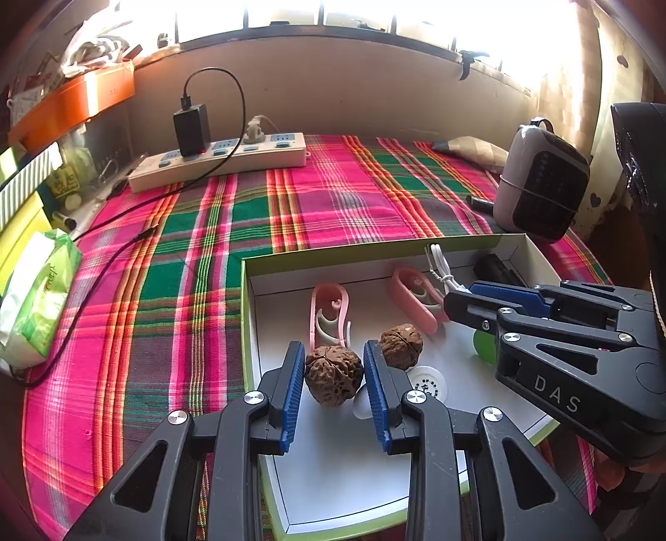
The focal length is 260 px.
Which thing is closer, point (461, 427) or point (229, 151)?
point (461, 427)

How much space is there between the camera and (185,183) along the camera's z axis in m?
0.273

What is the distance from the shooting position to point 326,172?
0.971ft

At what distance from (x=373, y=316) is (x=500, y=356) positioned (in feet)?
0.303

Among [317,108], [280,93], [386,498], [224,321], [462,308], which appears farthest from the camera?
[317,108]

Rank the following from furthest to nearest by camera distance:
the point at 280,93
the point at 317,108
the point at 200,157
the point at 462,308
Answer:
the point at 317,108 > the point at 280,93 > the point at 200,157 > the point at 462,308

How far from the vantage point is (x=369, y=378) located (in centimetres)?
9.9

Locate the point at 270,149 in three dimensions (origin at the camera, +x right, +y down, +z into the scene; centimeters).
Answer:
(-7.7, -16.7, 28.2)

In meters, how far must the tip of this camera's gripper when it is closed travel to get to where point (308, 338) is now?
0.024

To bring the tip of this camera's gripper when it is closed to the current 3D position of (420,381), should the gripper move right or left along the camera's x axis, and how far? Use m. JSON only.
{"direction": "right", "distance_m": 0.044}

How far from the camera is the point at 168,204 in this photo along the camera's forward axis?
24.2cm

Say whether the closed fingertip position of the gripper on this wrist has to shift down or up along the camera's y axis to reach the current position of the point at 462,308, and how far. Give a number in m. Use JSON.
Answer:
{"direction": "up", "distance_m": 0.020}

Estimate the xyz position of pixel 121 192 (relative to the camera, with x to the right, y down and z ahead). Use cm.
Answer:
(-31.8, -13.8, 27.1)

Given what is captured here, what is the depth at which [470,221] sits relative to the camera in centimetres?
25.0

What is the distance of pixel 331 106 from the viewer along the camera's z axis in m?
0.411

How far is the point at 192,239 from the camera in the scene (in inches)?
8.00

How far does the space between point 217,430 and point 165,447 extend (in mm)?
18

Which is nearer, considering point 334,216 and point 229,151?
point 334,216

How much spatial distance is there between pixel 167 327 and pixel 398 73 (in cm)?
54.6

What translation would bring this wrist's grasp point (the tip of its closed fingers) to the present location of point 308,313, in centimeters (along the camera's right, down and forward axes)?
(-1.5, -1.5, 3.0)

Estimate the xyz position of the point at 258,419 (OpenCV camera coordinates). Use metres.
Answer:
(-0.024, 0.043, 0.071)

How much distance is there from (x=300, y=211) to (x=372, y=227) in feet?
0.226

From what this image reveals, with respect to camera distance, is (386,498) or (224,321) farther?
(224,321)

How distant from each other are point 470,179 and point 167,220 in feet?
1.371

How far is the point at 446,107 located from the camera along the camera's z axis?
420 mm

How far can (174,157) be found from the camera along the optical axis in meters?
0.276
